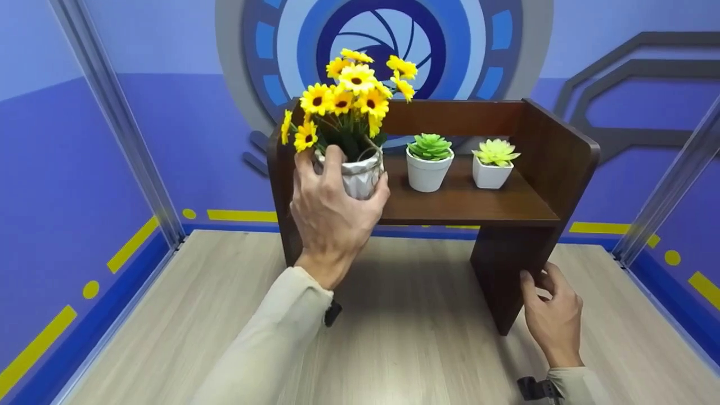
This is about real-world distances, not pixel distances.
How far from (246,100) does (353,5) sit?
0.278 meters

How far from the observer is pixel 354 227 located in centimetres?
32.4

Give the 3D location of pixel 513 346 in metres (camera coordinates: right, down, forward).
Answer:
(0.299, 0.283, 0.564)

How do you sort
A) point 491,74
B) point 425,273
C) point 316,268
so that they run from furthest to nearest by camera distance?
point 425,273, point 491,74, point 316,268

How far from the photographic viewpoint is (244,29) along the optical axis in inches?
21.37

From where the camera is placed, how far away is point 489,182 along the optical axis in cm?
46.7

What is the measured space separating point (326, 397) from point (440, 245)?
0.450 metres

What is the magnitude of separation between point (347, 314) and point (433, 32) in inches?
22.22

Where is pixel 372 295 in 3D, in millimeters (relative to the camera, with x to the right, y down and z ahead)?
(36, 217, 659)

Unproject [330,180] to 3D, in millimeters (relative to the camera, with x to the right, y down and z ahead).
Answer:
(-27, -18, 310)

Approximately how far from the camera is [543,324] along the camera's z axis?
0.427 metres

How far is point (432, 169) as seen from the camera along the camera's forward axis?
431mm

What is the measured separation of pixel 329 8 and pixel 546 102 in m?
0.454

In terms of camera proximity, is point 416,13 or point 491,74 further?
point 491,74

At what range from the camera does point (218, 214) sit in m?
0.802

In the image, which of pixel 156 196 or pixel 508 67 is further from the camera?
pixel 156 196

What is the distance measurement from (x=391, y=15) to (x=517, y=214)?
0.393 m

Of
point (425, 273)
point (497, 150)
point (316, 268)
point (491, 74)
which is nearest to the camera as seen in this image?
point (316, 268)

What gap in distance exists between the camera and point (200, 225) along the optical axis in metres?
0.813

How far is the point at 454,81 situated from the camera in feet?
1.909

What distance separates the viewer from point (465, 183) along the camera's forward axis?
485mm

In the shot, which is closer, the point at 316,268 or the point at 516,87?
the point at 316,268

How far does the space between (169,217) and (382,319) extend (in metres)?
0.609
